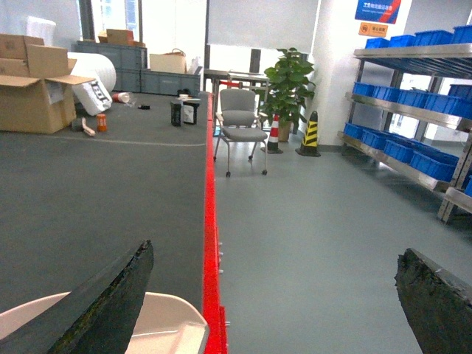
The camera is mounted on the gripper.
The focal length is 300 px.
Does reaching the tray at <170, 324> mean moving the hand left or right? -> My answer: left.
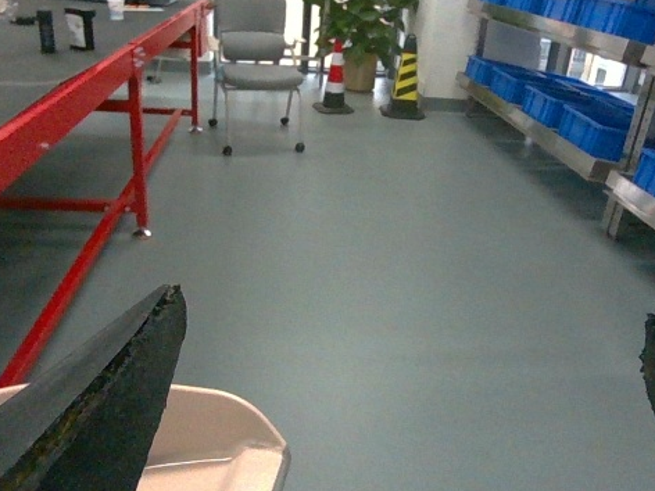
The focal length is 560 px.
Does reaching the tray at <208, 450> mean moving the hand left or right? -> My answer: left.
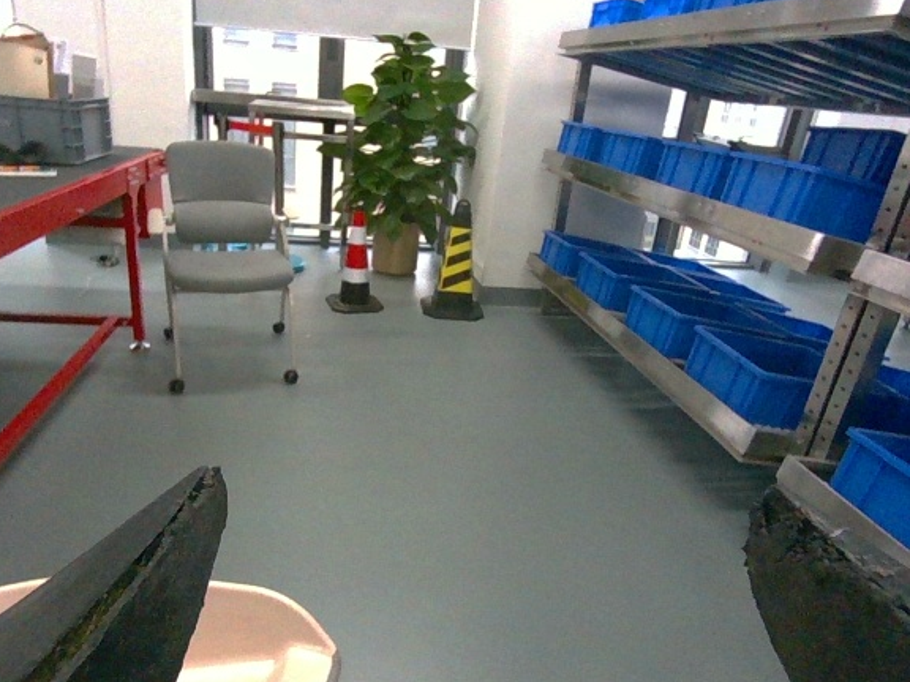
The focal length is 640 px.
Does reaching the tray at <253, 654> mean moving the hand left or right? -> My answer: left.
